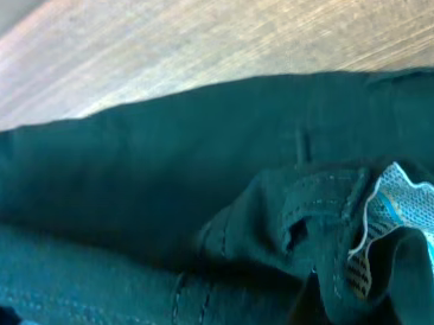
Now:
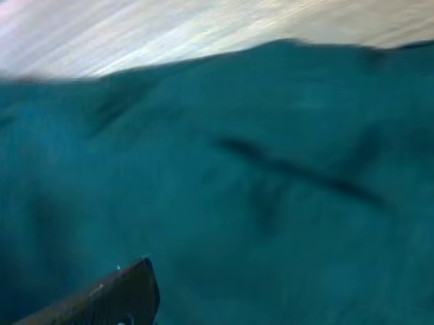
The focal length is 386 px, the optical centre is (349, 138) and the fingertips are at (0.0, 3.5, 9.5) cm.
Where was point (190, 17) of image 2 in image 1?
[170, 53]
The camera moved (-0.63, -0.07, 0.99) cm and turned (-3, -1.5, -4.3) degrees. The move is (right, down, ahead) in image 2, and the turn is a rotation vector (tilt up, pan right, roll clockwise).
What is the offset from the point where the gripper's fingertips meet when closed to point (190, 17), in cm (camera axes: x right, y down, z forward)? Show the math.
Match in image 1: (170, 53)
Lens distortion: small
With the camera's turn undone = (170, 53) rotated by (3, 1.5, 4.3) degrees = (187, 20)
Shift in x = 187 − 190 = -3 px, too small to triangulate
Depth by eye ≈ 28.1 cm
Right of the camera ≈ -11.7 cm
Down from the camera ≈ -8.9 cm
Offset = (right, down, depth) − fingertips = (-11.7, -8.9, 28.1) − (0.0, 3.5, 9.5) = (-11.7, -12.4, 18.6) cm
Between the fingers? no
